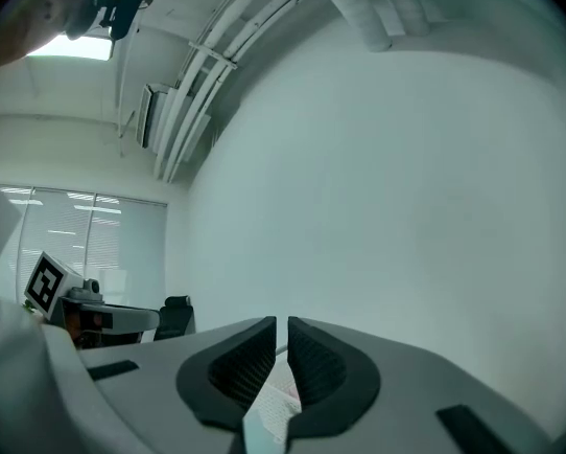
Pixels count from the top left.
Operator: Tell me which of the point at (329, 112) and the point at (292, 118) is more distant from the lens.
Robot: point at (292, 118)
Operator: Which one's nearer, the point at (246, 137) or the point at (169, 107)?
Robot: point at (246, 137)
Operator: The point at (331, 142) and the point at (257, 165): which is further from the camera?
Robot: point at (257, 165)
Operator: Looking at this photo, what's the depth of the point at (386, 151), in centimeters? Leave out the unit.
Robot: 34.0
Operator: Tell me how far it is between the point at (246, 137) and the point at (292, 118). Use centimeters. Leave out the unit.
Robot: 39.7
